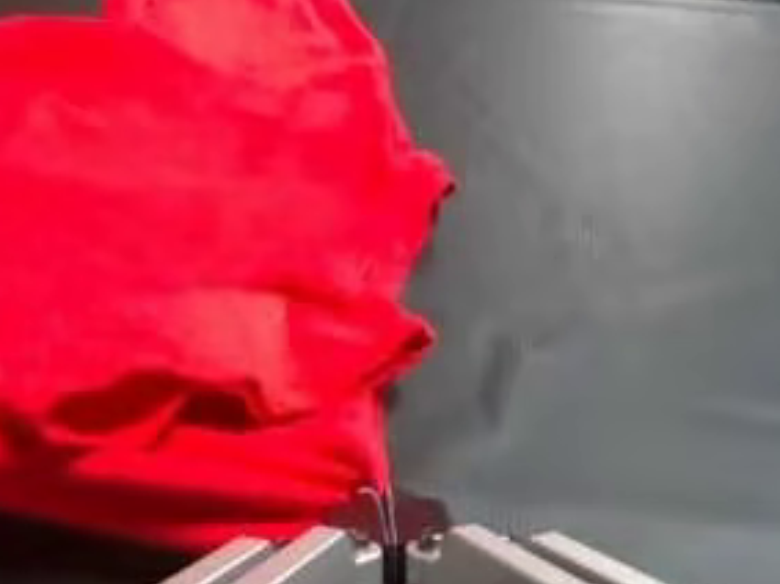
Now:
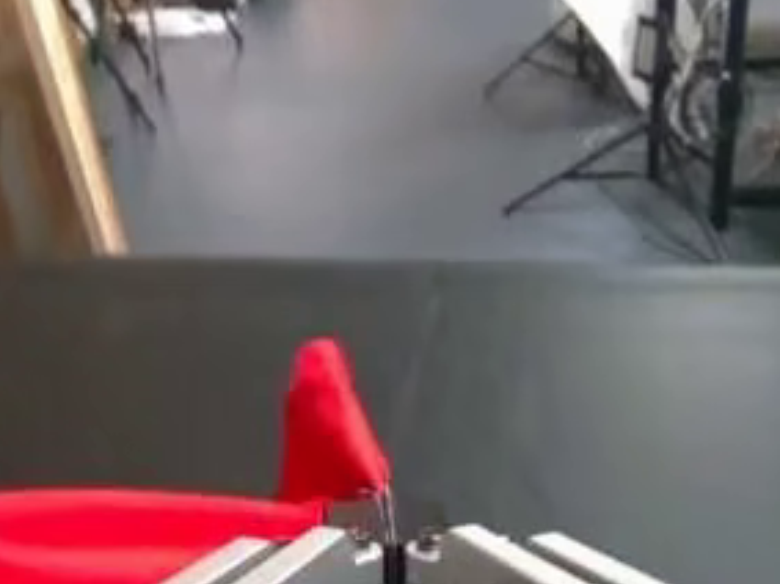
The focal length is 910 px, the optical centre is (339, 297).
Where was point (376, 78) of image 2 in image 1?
out of view
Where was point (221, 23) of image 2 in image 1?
out of view
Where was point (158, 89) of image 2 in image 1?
out of view
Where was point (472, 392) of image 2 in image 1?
[429, 42]
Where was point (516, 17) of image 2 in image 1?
out of view
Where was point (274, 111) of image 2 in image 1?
out of view
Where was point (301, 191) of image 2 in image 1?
out of view
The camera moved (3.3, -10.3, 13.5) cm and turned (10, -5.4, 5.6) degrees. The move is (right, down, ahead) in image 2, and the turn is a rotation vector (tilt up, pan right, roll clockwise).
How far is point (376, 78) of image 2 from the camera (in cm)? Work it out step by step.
Same point in image 1: out of view, so can't triangulate
Depth ≈ 358.7 cm
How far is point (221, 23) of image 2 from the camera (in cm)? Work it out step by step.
Same point in image 1: out of view, so can't triangulate
Depth ≈ 457.1 cm
